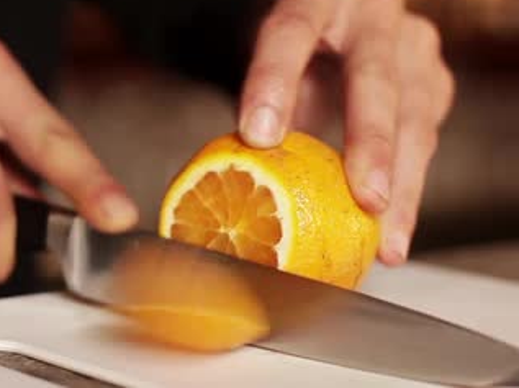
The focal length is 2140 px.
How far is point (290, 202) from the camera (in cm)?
73.8
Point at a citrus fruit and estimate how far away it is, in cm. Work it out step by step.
Position in the image: (274, 208)
Endpoints: (172, 182), (379, 238)
Apparent span = sqrt((379 - 172)^2 + (238 - 182)^2) = 214 px
Physical span: about 7.5 cm
Distance from the camera = focal length * physical span / apparent span = 2140 * 7.5 / 214 = 75.0 cm
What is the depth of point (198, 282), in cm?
73.0
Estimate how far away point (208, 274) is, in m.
0.73
